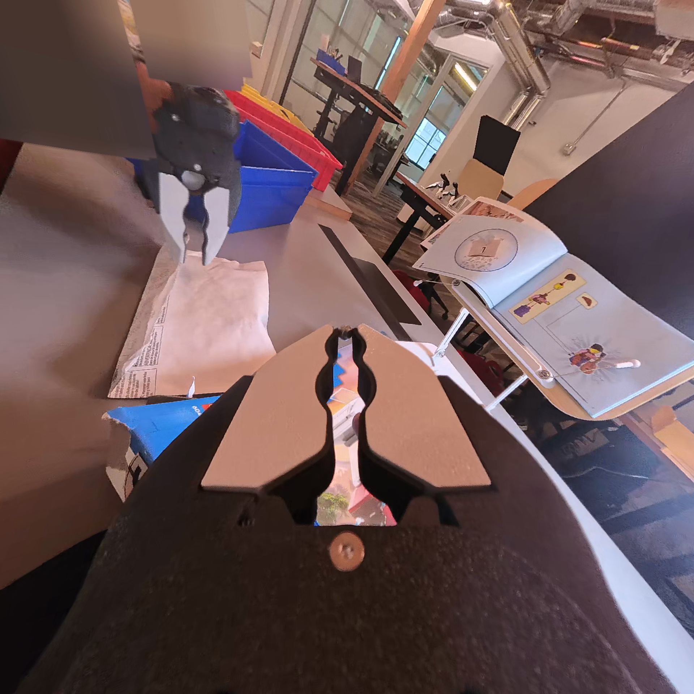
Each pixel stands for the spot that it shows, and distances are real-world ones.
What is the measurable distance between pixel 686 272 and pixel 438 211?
1897 mm

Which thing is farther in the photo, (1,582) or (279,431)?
(1,582)

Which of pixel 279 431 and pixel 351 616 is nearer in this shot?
pixel 351 616

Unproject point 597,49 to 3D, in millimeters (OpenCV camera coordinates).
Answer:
(2753, -3270, 3203)

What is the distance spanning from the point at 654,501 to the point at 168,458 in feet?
8.211

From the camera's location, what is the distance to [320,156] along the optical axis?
35.69 inches

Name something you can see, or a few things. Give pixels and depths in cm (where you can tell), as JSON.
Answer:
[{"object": "red bin", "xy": [285, 127]}, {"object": "open booklet", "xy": [563, 319], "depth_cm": 38.6}, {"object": "blue bin", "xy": [270, 176], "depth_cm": 52.3}, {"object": "torn blue box", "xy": [161, 416], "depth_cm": 16.1}]

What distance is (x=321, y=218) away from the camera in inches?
34.78

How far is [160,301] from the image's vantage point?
0.321m

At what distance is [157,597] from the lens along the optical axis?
0.145ft

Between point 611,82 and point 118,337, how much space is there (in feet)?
19.351

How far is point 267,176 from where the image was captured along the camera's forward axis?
0.513m

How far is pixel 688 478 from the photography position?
3.590 ft

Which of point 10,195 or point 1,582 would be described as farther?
point 10,195

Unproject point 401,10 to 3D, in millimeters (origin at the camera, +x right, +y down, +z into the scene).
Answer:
(857, -5337, 4620)

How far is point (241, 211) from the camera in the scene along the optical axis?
0.525 m

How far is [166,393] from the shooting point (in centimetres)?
27.8

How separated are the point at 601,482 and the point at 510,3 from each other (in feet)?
15.103
